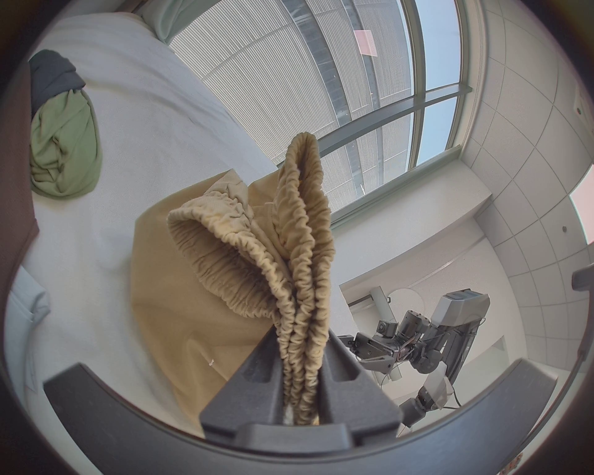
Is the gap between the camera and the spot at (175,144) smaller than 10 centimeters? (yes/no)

No.

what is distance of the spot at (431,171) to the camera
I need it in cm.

The camera is 176.0 centimeters from the spot at (431,171).

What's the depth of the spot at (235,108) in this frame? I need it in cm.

86.2 centimeters, roughly.

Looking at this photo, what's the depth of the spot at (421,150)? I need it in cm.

That's 167.7 centimeters.

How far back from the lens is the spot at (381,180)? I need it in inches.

The spot at (381,180) sits about 77.2 inches away.

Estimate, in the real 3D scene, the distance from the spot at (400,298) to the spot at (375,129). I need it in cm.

About 235.9 centimeters, straight-line.

